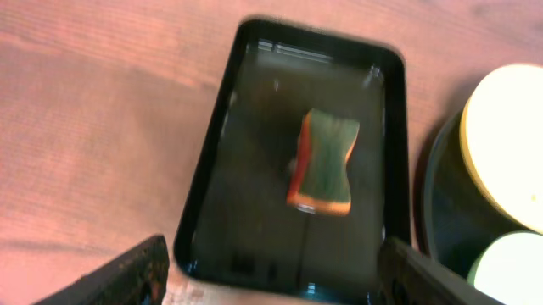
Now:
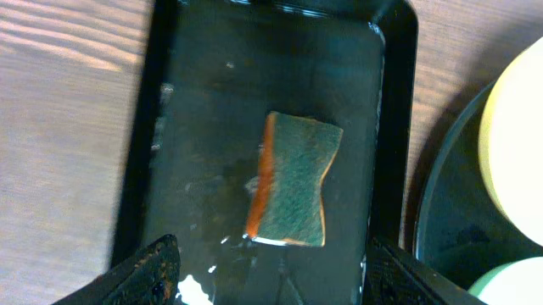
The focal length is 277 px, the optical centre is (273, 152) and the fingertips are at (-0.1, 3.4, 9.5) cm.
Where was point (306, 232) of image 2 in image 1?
[336, 195]
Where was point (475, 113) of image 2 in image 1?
[454, 126]
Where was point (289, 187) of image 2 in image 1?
[322, 161]
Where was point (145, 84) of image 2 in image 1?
[221, 91]
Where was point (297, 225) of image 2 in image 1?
[329, 190]
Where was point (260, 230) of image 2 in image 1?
[300, 193]
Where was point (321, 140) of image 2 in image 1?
[345, 128]
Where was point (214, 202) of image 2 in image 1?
[263, 177]
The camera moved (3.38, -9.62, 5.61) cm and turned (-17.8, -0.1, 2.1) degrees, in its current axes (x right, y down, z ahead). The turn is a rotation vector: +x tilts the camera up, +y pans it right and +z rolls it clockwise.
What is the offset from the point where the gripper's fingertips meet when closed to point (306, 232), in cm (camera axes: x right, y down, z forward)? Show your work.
Match in image 1: (336, 195)
Lens distortion: small
With the camera's turn undone = (336, 195) rotated by (17.8, 0.1, -2.1) degrees = (337, 106)
Shift in y = 106 - 232 = -126 px
Pixels from centre = 106 - 152 = -46 px
Depth = (focal length * move down - pixels from centre * move ahead) / shift = (277 * (-9.62) - (-46) * 5.61) / (-126) = (-2664.74 - (-258.06)) / (-126) = -2406.68 / (-126) = 19.1 cm
Right of the camera = (x - centre x) * depth / focal length = (306 - 273) * 19.1 / 277 = 2.3 cm
Down from the camera = (y - centre y) * depth / focal length = (232 - 152) * 19.1 / 277 = 5.5 cm
Offset = (right, down, depth) - fingertips = (2.3, 5.5, 19.1) - (-0.1, 3.4, 9.5) = (2.4, 2.1, 9.6) cm
Between the fingers? no
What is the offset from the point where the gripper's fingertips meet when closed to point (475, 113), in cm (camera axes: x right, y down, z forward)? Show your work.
Match in image 1: (454, 126)
Lens distortion: small
With the camera's turn undone = (454, 126) rotated by (17.8, 0.1, -2.1) degrees = (468, 26)
Shift in y = 26 - 113 = -87 px
Pixels from centre = 26 - 152 = -126 px
Depth = (focal length * move down - pixels from centre * move ahead) / shift = (277 * (-9.62) - (-126) * 5.61) / (-87) = (-2664.74 - (-706.86)) / (-87) = -1957.88 / (-87) = 22.5 cm
Right of the camera ≈ 16.7 cm
Down from the camera ≈ -3.3 cm
Offset = (right, down, depth) - fingertips = (16.7, -3.3, 22.5) - (-0.1, 3.4, 9.5) = (16.8, -6.7, 13.0) cm
Between the fingers? no
